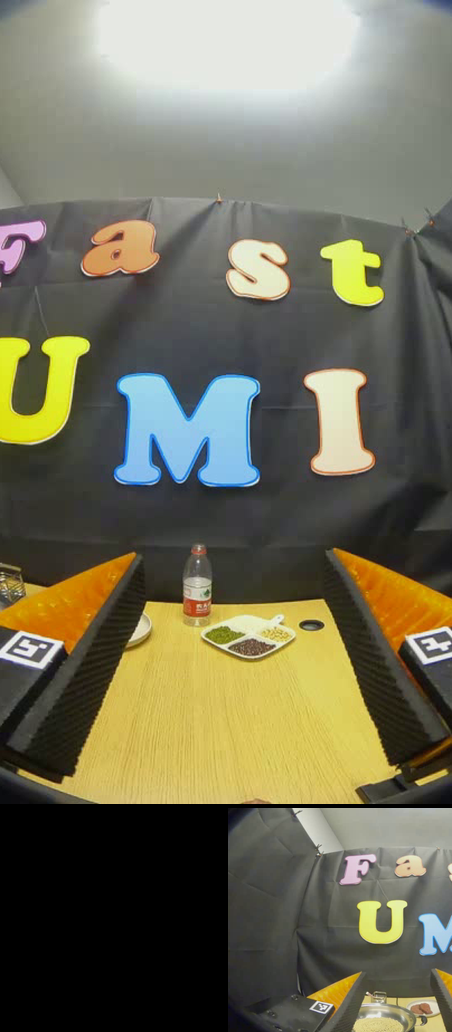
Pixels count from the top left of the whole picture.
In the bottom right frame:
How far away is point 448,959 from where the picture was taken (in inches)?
23.75

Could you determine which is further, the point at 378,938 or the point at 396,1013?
the point at 378,938

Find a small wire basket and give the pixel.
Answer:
(379, 996)

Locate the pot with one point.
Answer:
(384,1022)

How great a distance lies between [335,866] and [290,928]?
0.782 m

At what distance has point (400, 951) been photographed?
773 mm

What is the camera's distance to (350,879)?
111.6cm

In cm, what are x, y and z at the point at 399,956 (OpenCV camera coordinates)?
(36.8, 27.7, 76.6)

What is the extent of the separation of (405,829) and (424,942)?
2555 mm

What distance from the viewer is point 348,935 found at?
94.6cm

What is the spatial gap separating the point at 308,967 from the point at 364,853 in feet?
4.223

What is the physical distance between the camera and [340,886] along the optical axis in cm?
112.2

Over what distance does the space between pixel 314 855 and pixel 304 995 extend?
160.9cm

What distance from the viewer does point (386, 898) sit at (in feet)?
3.032

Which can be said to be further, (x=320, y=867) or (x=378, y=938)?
(x=320, y=867)

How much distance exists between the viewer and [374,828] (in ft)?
6.977

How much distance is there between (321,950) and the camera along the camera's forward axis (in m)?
1.003

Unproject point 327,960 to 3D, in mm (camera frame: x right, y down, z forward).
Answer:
(-117, 338, 969)

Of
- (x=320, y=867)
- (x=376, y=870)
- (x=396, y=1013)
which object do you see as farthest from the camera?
(x=320, y=867)
